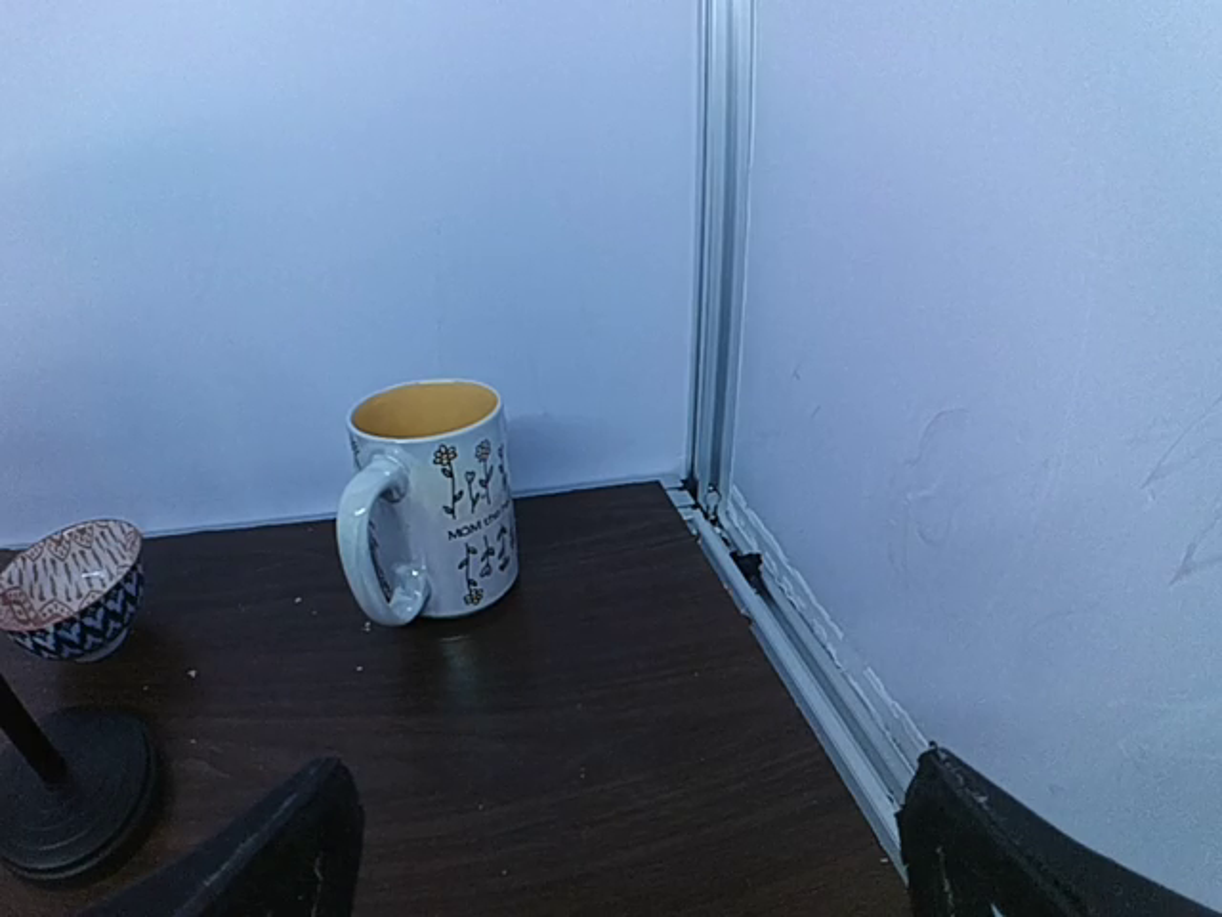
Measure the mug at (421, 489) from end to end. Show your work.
Actual size ≈ 13.8 cm
Opposite edges: (411, 382), (434, 617)
Apparent size = √((434 - 411)² + (617 - 382)²) = 236 px
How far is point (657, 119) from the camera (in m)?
0.425
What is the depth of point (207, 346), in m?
0.413
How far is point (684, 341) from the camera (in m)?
0.506
